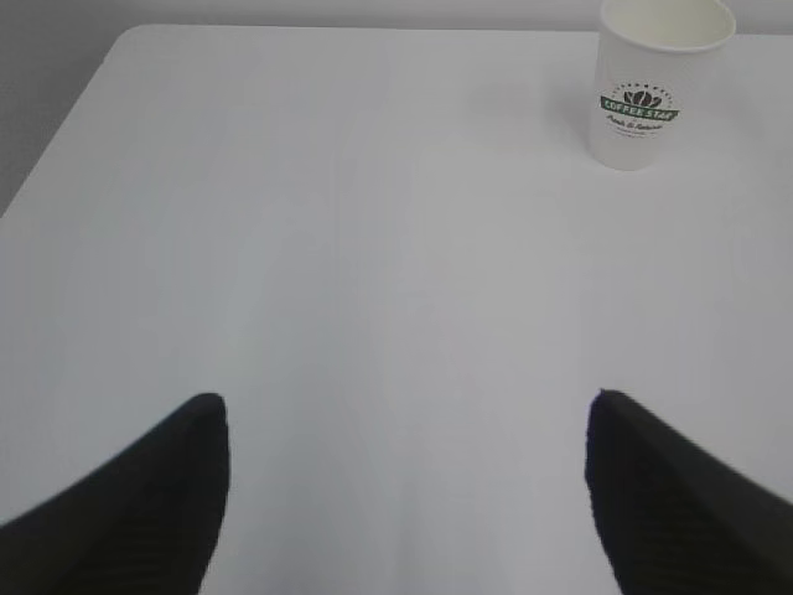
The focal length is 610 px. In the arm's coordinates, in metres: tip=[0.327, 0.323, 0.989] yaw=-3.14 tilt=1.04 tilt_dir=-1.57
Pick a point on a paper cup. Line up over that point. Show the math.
Paper cup: pixel (651, 81)
Where the gripper would land: below the picture
Offset right in the picture ≈ 0.174 m
Offset up in the picture ≈ 0.332 m
Picture right, in the arm's axes = (cos(yaw), sin(yaw)) = (cos(-3.14), sin(-3.14)) = (-1.000, -0.002)
Picture up, in the arm's axes = (-sin(yaw), cos(yaw)) = (0.002, -1.000)
Move = offset right × picture right + offset up × picture up = 0.174 × (-1.000, -0.002) + 0.332 × (0.002, -1.000) = (-0.173, -0.332) m
New position = tip + move = (0.327, 0.323) + (-0.173, -0.332) = (0.154, -0.009) m
Length of the move = √((-0.173)² + (-0.332)²) = 0.374 m
Lined up already (within 0.02 m)? 0.374 ≥ 0.02, so no
